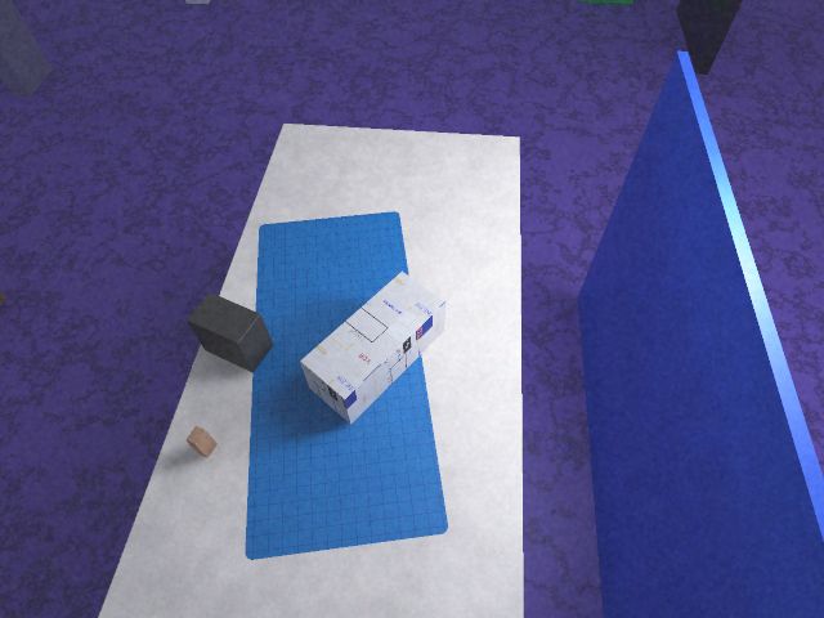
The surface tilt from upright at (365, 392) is 0°.
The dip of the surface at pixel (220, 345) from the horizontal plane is 90°.
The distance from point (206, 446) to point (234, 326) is 183 mm.
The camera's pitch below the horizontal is 55°.
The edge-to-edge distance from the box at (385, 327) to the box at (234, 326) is 100 mm.
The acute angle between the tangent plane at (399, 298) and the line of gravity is 90°.
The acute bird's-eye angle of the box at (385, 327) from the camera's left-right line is 48°.
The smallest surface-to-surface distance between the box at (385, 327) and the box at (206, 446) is 162 mm.
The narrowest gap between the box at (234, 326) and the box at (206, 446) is 126 mm.
